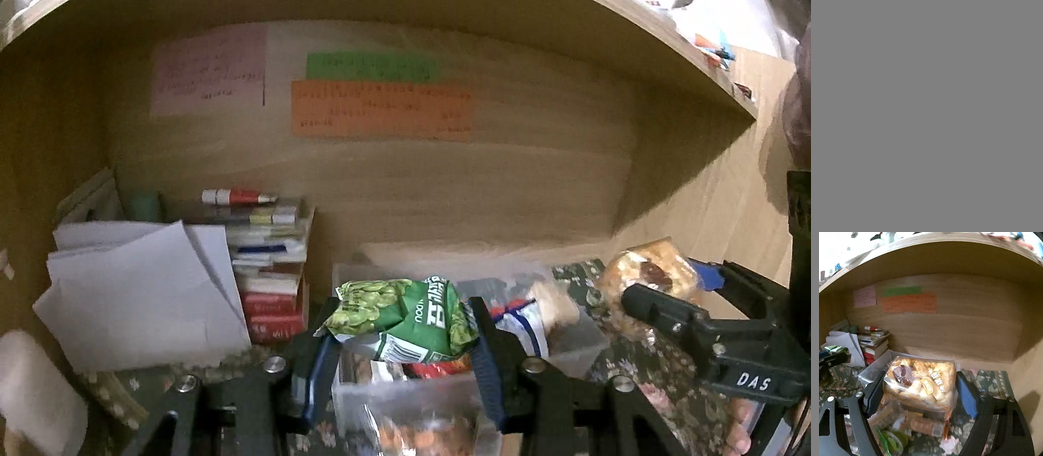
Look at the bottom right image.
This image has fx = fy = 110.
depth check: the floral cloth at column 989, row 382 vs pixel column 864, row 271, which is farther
the floral cloth at column 989, row 382
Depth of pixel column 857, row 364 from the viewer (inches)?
13.7 in
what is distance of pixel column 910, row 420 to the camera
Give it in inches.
7.1 in
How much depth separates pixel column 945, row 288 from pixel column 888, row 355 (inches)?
2.8 in
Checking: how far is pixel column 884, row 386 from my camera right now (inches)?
3.7 in
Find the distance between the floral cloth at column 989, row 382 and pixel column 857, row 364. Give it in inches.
19.8 in
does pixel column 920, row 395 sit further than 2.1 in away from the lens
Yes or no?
yes
